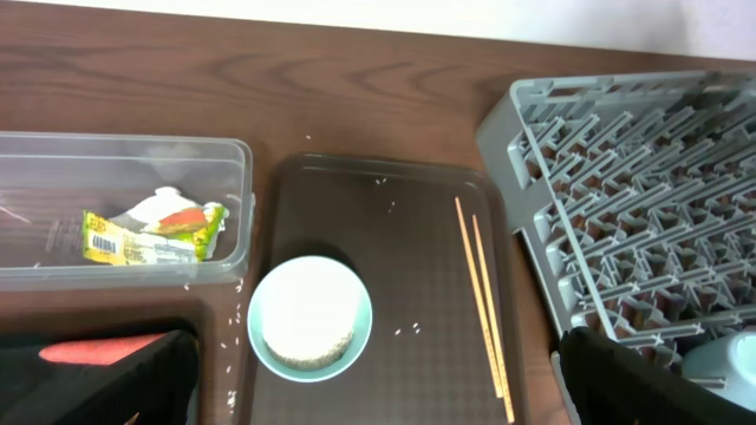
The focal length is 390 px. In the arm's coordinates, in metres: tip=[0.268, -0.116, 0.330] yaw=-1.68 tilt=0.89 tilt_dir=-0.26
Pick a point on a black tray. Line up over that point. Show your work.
Black tray: pixel (360, 211)
Spot straight below the gripper: (319, 375)
Error right in the image ~ 0.039 m
Error up in the image ~ 0.188 m
Image right, in the arm's axes = (cos(yaw), sin(yaw)) = (cos(-1.68), sin(-1.68)) = (-0.109, -0.994)
Image up, in the arm's axes = (-sin(yaw), cos(yaw)) = (0.994, -0.109)
Move = error right * image right + error up * image up = 0.039 * (-0.109, -0.994) + 0.188 * (0.994, -0.109) = (0.183, -0.059) m
Goal = tip + move = (0.268, -0.116) + (0.183, -0.059) = (0.451, -0.175) m
Length of the move = sqrt(0.183**2 + (-0.059)**2) = 0.192 m
Lined up before the move (within 0.02 m)? 0.192 >= 0.02, so no
